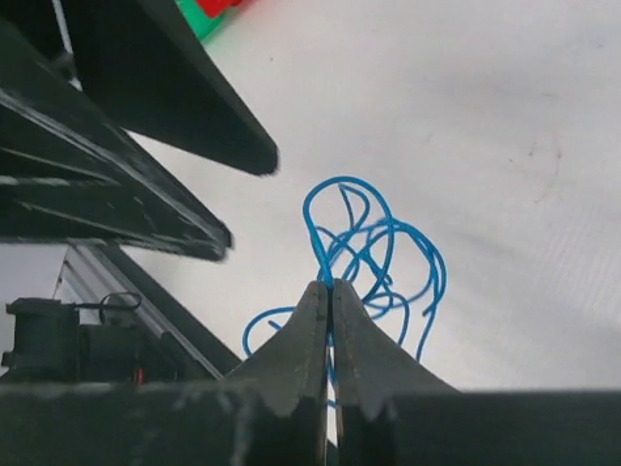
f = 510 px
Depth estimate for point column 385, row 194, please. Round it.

37 centimetres

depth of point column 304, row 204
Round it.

42 centimetres

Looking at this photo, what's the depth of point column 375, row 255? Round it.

37 centimetres

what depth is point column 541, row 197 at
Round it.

29 centimetres

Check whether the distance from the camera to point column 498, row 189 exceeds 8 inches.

Yes

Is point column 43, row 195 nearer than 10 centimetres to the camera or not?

No

